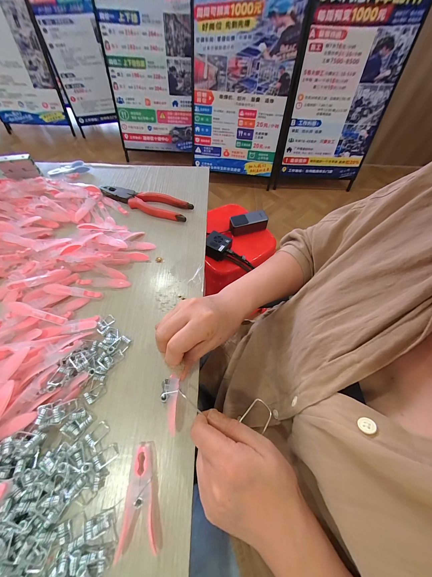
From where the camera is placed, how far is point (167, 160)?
1.736 metres

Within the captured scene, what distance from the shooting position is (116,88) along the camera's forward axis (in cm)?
143.0

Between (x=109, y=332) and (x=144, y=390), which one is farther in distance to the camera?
(x=109, y=332)

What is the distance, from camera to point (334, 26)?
1.290 meters

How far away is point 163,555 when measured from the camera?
0.191 meters

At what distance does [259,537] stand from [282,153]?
168.9cm

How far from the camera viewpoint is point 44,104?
1.783 meters

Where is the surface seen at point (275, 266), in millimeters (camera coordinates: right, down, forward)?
(91, -33, 324)

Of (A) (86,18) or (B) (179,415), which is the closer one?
(B) (179,415)

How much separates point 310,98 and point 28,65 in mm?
2131

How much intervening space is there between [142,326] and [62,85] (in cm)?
250.1

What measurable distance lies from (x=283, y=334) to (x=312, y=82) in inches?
65.98

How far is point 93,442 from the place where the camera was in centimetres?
22.4

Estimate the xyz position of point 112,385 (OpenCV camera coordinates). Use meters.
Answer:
(-0.124, 0.117, 0.254)

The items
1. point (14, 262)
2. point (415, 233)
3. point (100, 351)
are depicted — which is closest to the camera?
point (415, 233)

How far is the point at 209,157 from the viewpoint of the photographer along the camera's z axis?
143.1 cm

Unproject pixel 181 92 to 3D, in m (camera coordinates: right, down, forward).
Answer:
(-0.225, -1.287, 1.396)

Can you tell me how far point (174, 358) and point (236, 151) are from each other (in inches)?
60.27

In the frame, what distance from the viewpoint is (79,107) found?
71.29 inches

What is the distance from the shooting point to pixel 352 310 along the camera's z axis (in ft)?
0.655

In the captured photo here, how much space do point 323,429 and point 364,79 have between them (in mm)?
1914

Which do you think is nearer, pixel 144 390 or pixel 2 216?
pixel 144 390

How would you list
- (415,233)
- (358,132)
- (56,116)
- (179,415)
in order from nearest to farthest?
(415,233) → (179,415) → (358,132) → (56,116)
